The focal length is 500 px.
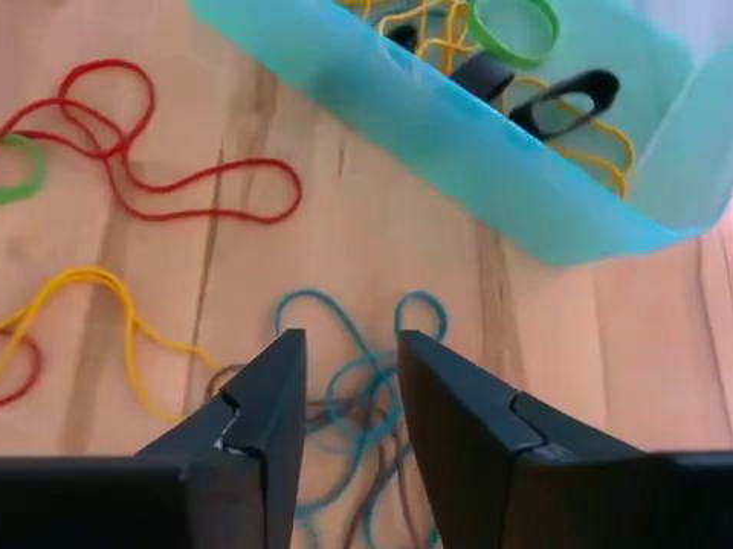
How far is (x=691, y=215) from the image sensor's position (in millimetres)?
190

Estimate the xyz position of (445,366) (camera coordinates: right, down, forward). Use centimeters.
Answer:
(1.3, 1.6, 8.7)

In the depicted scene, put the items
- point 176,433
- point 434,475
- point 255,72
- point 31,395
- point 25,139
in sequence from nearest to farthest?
1. point 176,433
2. point 434,475
3. point 31,395
4. point 25,139
5. point 255,72

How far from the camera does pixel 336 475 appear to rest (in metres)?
0.190

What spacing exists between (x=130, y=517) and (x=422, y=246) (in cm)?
20.0

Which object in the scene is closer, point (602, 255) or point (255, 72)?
point (602, 255)

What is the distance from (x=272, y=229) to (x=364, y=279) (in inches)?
1.79

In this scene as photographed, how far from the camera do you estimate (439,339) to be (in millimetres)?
215

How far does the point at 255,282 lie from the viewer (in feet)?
0.677

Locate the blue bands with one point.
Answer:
[381, 377]

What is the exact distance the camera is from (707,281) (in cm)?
24.8

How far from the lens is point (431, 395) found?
3.45 inches

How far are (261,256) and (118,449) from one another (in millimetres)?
94

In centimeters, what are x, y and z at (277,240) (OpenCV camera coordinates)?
(-3.9, -1.5, 21.4)

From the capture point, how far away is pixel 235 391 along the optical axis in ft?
0.241

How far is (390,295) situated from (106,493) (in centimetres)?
18.7

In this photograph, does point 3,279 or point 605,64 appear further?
point 605,64

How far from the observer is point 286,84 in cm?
23.9
